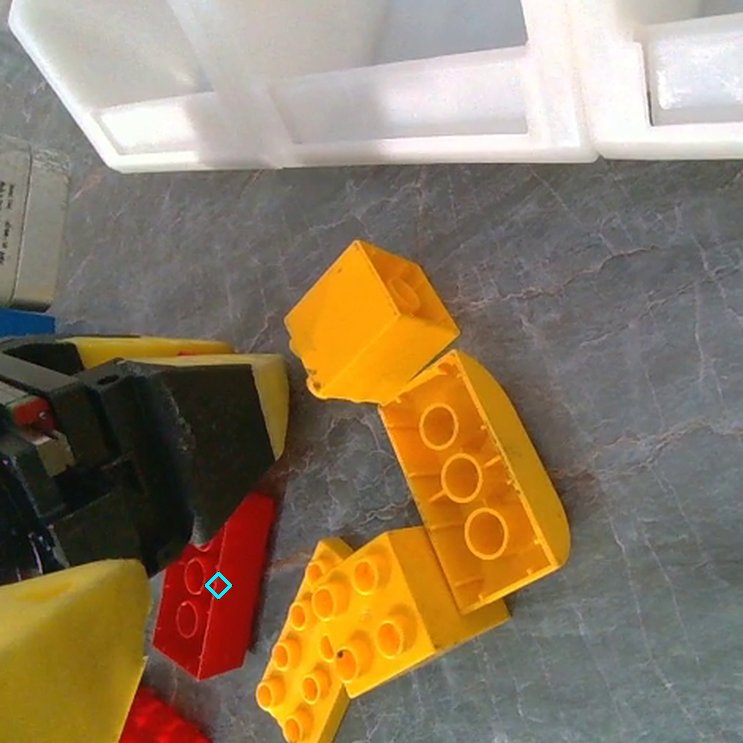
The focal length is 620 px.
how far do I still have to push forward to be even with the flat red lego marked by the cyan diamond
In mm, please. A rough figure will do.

91

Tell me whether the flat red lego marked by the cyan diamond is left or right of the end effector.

left

